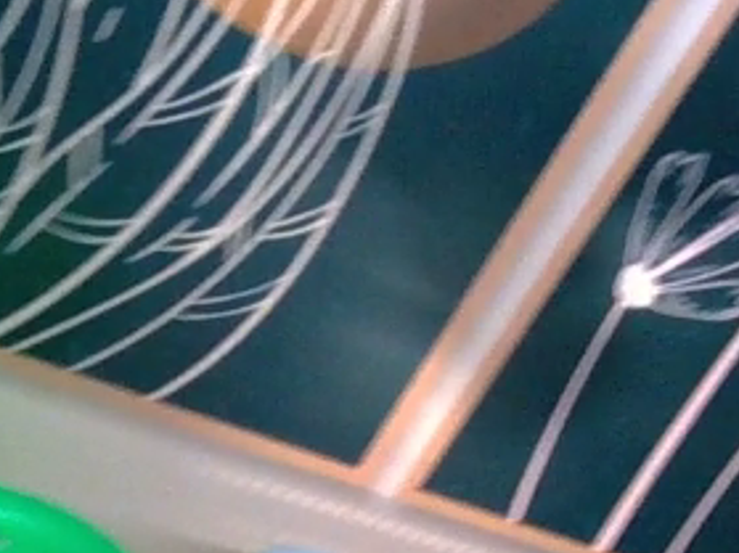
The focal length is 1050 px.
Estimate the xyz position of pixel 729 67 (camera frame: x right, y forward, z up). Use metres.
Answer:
(0.177, 0.562, 0.102)

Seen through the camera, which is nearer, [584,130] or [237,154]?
[237,154]

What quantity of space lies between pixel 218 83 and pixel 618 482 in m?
0.357

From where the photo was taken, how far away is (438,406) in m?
0.605

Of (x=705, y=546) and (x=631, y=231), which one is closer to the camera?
(x=631, y=231)

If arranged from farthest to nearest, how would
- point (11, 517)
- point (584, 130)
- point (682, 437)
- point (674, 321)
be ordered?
point (682, 437) > point (674, 321) > point (584, 130) > point (11, 517)

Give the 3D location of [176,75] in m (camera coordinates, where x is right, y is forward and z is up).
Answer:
(-0.089, 0.489, 0.092)

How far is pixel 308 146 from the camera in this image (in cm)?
52.1

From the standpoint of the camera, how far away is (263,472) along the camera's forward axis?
1.944ft

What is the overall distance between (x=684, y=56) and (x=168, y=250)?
272 millimetres

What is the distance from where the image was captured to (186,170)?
0.509m

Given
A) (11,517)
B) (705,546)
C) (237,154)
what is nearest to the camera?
(11,517)

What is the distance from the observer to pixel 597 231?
58.3 centimetres

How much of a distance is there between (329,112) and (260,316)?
11.1 cm

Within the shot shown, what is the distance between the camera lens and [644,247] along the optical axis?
59.5cm

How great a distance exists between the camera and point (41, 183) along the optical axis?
49.3 centimetres

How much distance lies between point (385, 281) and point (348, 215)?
0.146 ft

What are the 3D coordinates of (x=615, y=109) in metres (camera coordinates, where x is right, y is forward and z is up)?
(0.121, 0.555, 0.081)

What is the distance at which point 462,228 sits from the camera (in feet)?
1.843

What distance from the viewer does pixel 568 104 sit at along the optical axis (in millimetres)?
548

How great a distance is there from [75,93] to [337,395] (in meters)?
0.217

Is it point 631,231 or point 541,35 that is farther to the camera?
point 631,231

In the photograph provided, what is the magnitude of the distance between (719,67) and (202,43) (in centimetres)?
25.9
